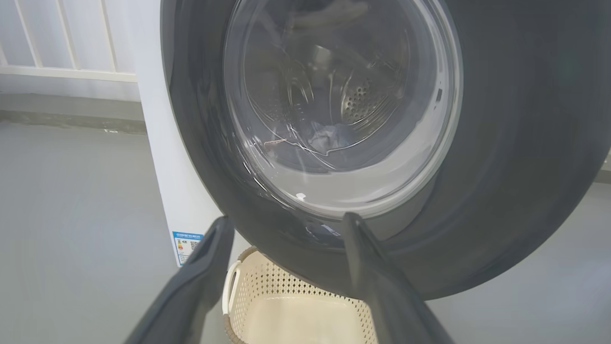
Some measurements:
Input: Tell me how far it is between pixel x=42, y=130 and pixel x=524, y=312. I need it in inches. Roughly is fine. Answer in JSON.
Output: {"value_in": 66}
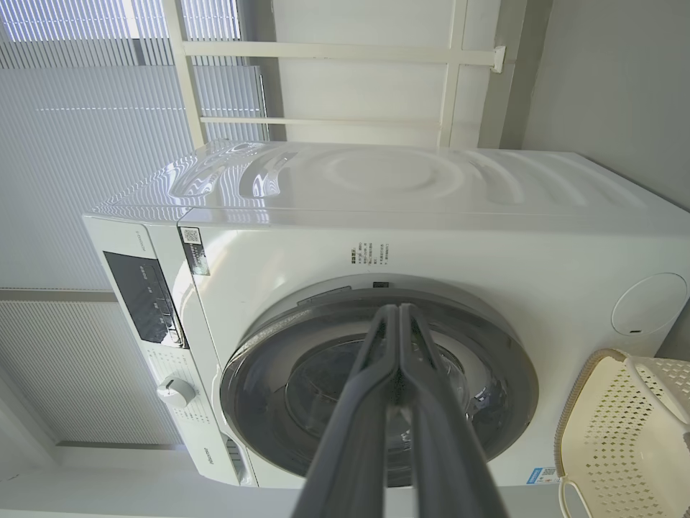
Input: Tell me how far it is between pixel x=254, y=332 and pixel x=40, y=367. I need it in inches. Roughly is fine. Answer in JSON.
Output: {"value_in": 88}
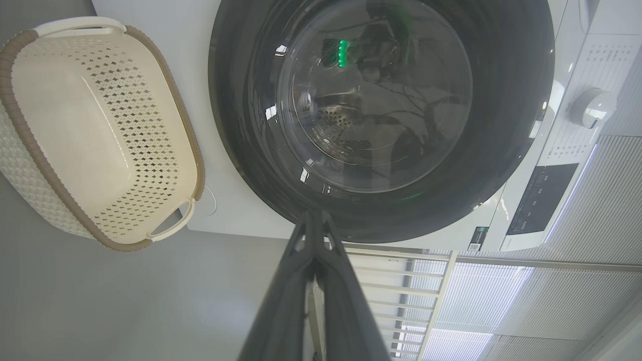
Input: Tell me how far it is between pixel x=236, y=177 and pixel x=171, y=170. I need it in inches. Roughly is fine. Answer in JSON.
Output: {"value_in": 5}
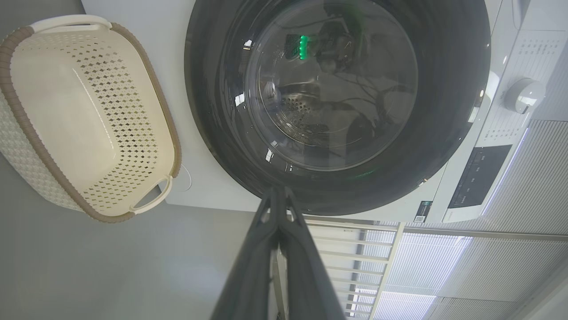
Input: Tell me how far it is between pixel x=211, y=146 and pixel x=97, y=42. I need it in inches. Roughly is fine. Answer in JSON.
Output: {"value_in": 10}
